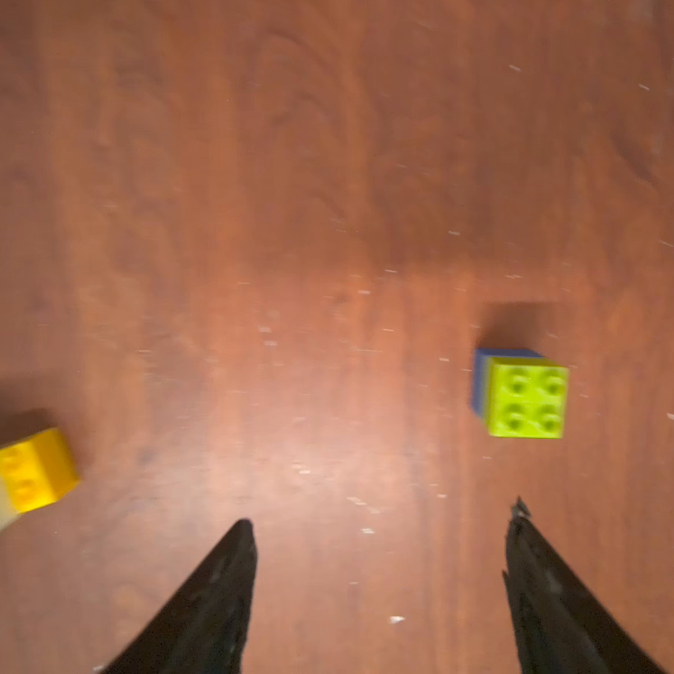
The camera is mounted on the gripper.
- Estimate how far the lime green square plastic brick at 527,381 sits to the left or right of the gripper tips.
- Roughly 5.9 cm to the right for the lime green square plastic brick at 527,381.
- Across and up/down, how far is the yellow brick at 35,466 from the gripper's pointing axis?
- To center the yellow brick at 35,466 on the tool axis, the gripper moves 17.1 cm to the left and 5.2 cm down.
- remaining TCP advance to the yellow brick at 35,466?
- Around 7.4 cm to go.
